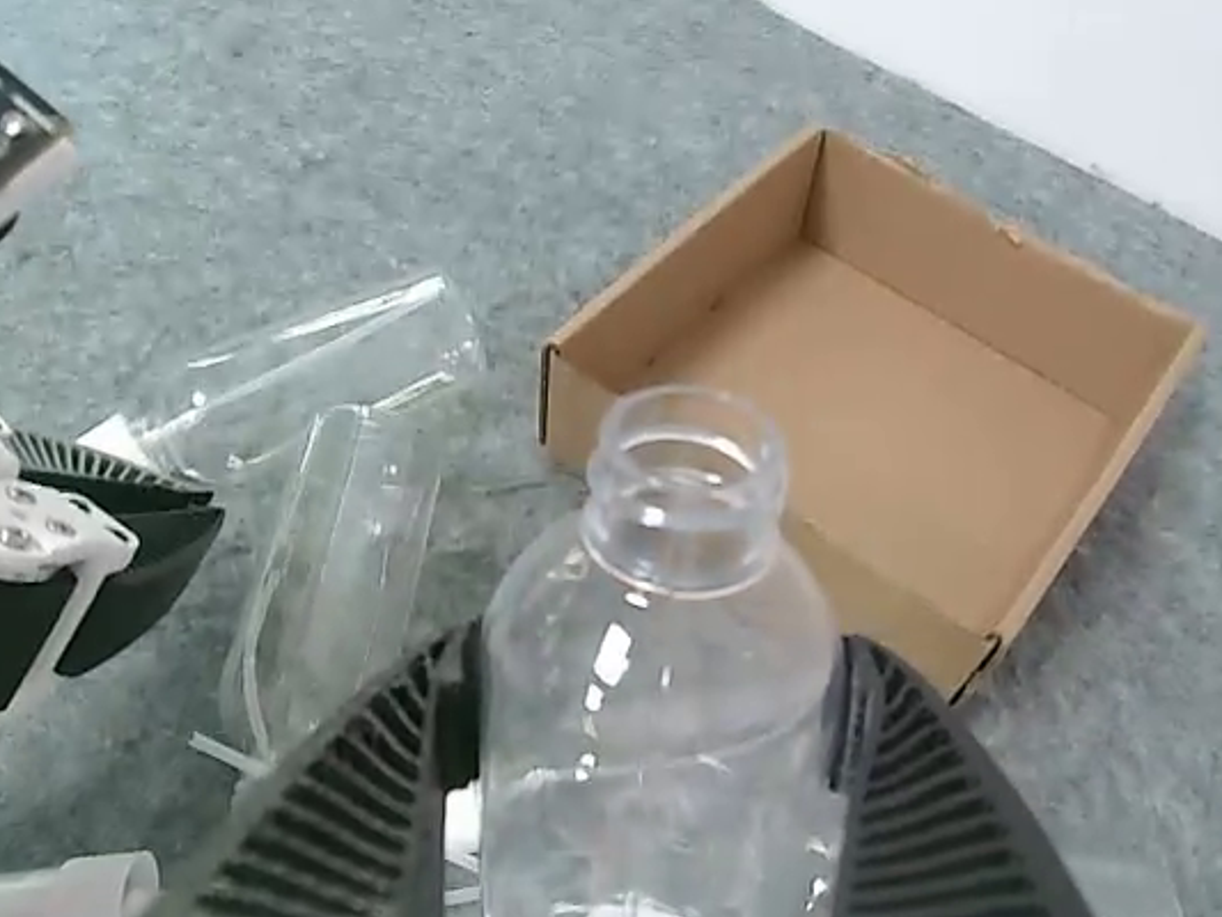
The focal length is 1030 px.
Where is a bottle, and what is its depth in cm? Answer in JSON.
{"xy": [663, 647], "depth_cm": 11.6}
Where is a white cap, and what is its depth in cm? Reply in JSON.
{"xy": [28, 913], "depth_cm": 23.5}
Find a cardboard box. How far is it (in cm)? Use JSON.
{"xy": [964, 383], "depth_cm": 38.9}
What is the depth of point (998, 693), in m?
0.315
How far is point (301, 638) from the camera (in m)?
0.297
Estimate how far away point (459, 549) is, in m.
0.322
